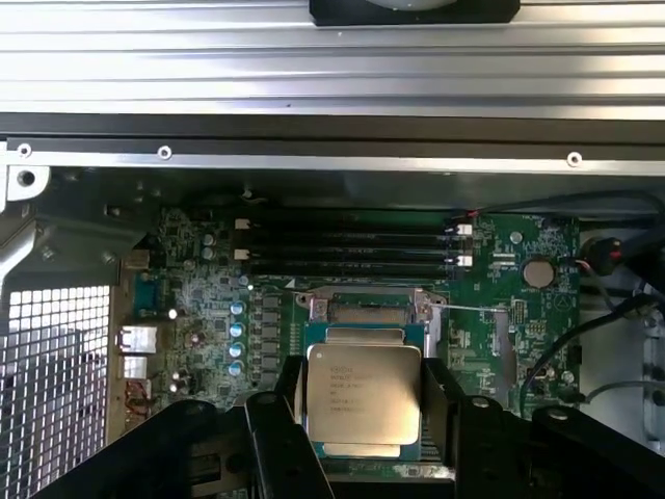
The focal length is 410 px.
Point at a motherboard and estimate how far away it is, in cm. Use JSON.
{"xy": [243, 286], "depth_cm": 29.1}
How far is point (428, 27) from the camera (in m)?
0.320
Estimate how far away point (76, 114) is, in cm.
14.2
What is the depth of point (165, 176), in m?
0.169
